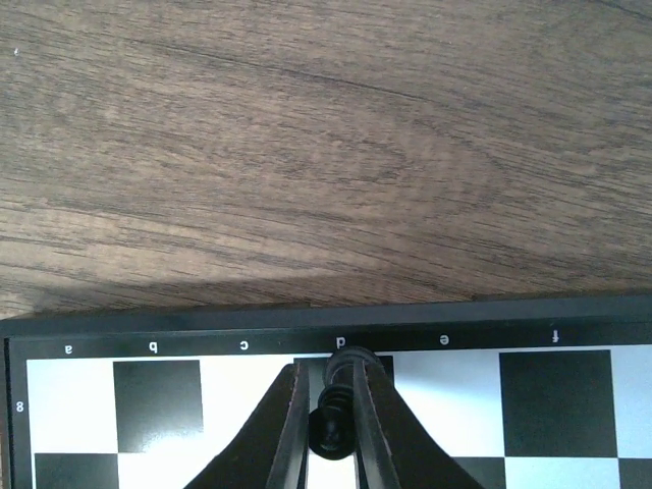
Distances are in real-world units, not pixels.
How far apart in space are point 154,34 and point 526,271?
16.2cm

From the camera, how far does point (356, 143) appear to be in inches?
5.58

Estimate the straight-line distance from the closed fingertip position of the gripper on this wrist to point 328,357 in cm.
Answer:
3.0

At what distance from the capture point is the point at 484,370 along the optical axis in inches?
4.70

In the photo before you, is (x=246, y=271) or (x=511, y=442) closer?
(x=511, y=442)

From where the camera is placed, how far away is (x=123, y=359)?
0.440 feet

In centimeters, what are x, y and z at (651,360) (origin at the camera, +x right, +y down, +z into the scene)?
(9.5, 3.3, 11.4)

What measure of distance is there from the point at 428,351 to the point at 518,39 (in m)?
0.110

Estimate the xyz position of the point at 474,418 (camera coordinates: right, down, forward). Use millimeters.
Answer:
(46, 53, 120)

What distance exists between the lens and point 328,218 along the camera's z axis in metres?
0.143

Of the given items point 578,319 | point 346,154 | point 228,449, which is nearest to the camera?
point 228,449

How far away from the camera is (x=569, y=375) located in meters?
0.116

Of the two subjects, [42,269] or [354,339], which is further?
[42,269]

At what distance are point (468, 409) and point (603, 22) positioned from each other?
134mm

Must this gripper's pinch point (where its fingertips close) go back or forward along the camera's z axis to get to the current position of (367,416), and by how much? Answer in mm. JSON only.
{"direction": "back", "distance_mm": 24}

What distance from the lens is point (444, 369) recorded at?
0.121 meters

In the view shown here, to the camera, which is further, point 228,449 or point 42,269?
point 42,269

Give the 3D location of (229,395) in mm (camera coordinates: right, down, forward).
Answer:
(-31, 49, 129)

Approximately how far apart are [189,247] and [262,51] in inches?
3.05

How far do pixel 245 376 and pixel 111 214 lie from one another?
3.24 inches

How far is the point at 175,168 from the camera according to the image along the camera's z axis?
0.492 feet

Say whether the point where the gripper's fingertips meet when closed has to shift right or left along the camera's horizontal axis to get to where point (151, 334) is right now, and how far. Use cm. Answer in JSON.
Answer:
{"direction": "left", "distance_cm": 6.0}

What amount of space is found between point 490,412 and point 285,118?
119mm

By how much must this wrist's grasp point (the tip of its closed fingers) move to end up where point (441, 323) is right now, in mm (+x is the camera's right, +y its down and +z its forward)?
(34, -10, 26)

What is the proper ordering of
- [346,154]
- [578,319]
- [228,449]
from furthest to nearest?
[346,154] → [578,319] → [228,449]

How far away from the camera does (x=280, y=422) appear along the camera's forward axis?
6.5cm

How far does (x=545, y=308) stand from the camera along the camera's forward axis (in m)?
0.118
